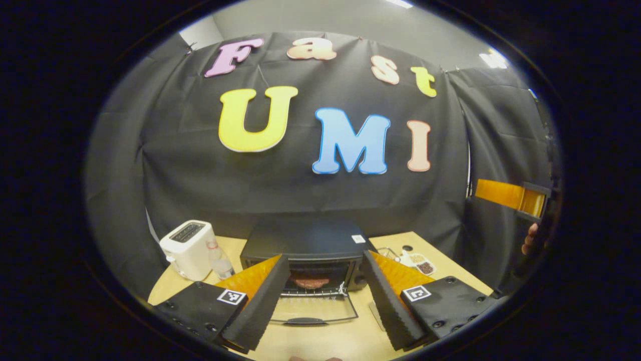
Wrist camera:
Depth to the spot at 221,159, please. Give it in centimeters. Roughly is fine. The spot at 221,159 sits about 56 centimeters away.
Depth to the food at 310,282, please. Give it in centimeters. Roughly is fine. The food at 310,282 sits about 37 centimeters away.
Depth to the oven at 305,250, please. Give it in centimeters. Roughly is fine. The oven at 305,250 sits about 36 centimeters away.
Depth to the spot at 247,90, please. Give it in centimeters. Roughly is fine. The spot at 247,90 sits about 53 centimeters away.
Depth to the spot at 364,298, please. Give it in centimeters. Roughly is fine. The spot at 364,298 sits about 36 centimeters away.
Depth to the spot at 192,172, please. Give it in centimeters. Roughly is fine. The spot at 192,172 sits about 54 centimeters away.
